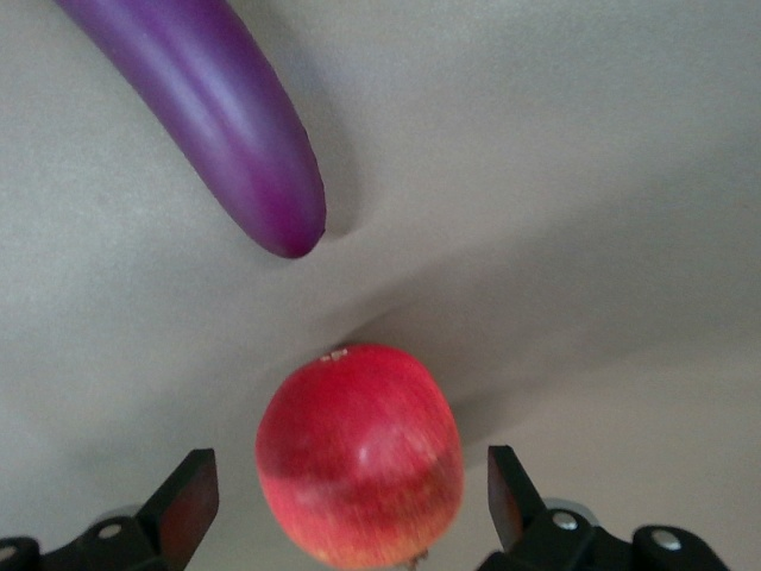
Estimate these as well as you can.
[request] nearest to the jaws — the red fruit or the eggplant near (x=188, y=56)?
[reply] The red fruit
